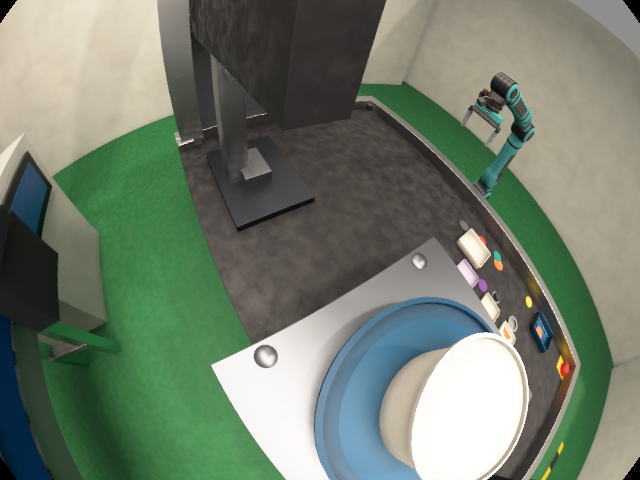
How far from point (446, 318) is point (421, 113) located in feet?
12.87

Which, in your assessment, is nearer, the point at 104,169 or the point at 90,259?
the point at 90,259

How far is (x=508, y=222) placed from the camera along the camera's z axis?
2267 mm

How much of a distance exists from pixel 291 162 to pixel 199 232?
104.5 cm

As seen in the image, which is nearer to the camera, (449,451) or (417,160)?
(449,451)

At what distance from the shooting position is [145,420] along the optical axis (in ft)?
2.67

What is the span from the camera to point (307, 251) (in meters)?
0.68

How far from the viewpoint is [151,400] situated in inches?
35.40

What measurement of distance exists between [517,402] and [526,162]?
440.5 centimetres

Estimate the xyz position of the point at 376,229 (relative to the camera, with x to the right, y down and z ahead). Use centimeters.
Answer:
(18.8, -3.5, 75.9)

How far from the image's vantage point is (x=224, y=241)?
2.114 feet

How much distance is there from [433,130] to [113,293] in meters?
4.22

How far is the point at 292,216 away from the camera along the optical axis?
2.391 ft

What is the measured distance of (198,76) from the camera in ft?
2.28

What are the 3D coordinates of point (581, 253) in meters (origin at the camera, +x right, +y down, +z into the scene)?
(4.551, 0.235, 2.182)

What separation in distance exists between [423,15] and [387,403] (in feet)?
16.68

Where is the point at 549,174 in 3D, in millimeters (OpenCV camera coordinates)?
(3827, -1092, 2419)

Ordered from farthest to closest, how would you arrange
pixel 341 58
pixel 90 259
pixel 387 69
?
pixel 387 69, pixel 90 259, pixel 341 58

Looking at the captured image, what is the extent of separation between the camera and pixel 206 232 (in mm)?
648

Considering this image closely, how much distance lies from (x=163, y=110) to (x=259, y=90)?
3.01m

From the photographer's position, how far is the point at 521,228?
228.6 cm

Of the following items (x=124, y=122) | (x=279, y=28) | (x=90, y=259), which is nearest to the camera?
(x=279, y=28)
